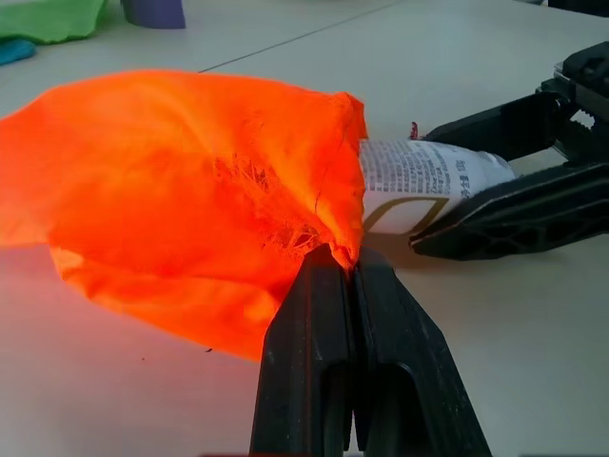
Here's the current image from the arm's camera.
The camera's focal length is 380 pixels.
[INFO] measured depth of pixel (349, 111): 10.8 cm
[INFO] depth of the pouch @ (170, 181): 12.1 cm
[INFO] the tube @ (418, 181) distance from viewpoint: 13.0 cm
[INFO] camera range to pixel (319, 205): 8.2 cm
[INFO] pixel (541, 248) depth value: 13.0 cm
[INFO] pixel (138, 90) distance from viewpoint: 13.4 cm
